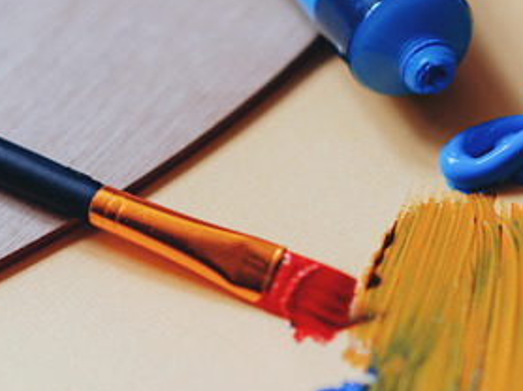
In this picture, how far from the camera is the metal ferrule at (190, 243)? 286 millimetres
Let me know whether the metal ferrule at (190, 243) exceeds 20 millimetres in width. No
Tell me the actual length of the metal ferrule at (190, 243). 39 millimetres
